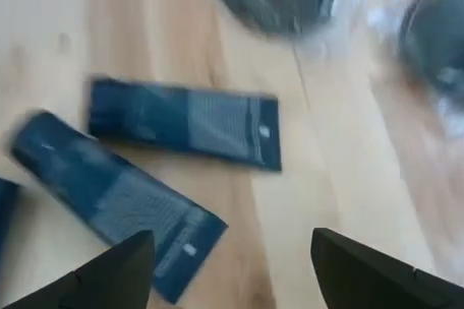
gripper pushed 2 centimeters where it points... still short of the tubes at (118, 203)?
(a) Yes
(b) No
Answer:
a
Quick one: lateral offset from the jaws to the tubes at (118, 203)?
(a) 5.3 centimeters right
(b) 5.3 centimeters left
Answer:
b
